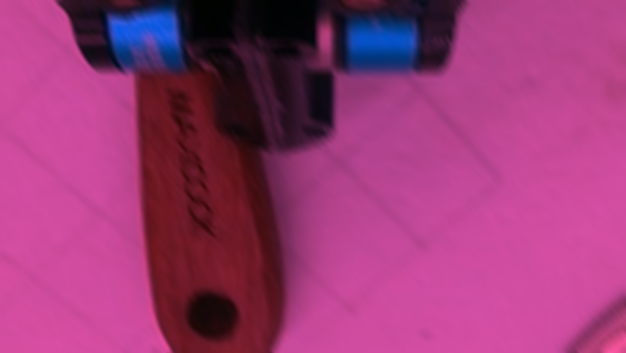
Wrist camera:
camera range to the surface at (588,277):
5 in
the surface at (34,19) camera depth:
4 in
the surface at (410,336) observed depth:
5 in
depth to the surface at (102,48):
3 in
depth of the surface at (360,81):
4 in
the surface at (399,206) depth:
5 in
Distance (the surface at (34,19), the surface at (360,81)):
2 in
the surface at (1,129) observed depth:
5 in
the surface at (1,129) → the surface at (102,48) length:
2 in
